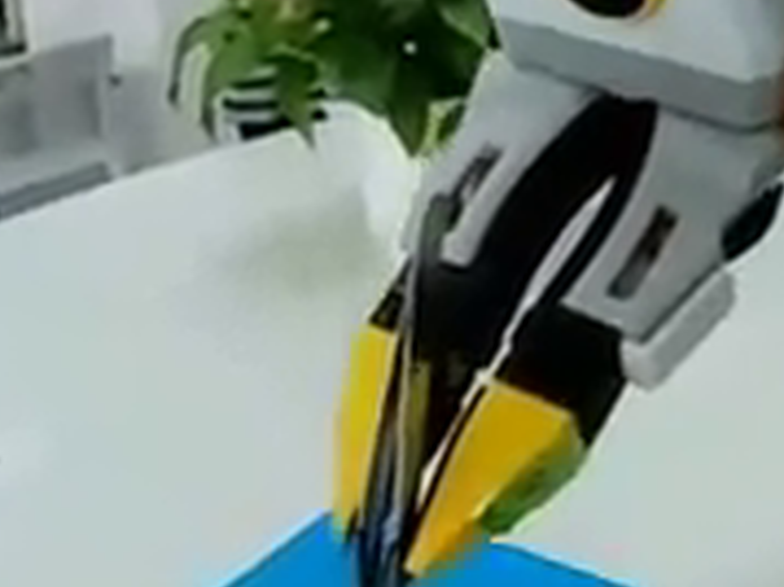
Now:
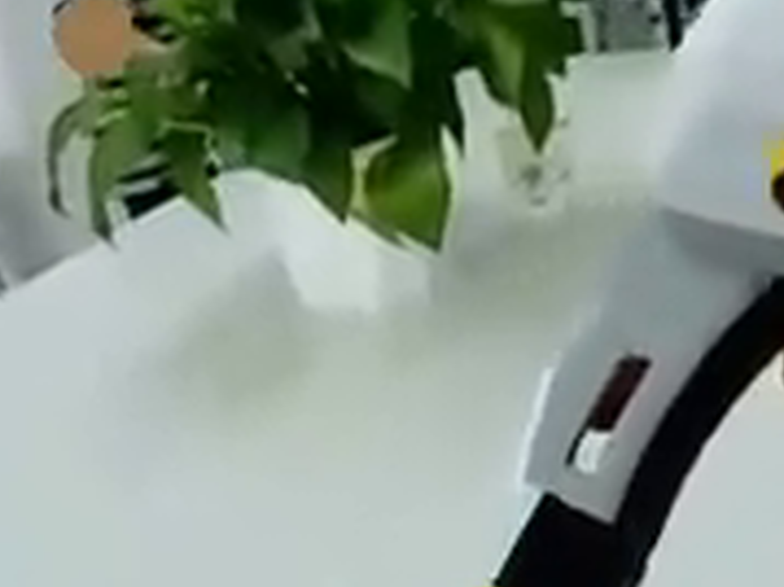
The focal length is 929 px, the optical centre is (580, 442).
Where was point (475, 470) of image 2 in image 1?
hidden
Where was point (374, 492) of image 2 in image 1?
hidden
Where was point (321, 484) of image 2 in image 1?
[337, 365]
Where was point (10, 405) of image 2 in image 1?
[93, 266]
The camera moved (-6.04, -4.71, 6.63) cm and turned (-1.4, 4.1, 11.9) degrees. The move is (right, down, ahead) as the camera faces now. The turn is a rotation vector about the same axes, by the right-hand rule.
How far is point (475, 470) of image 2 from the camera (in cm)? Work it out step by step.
In image 1: hidden, so can't triangulate
Depth ≈ 47.0 cm
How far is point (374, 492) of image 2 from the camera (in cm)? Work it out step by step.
In image 1: hidden, so can't triangulate
Depth ≈ 46.8 cm
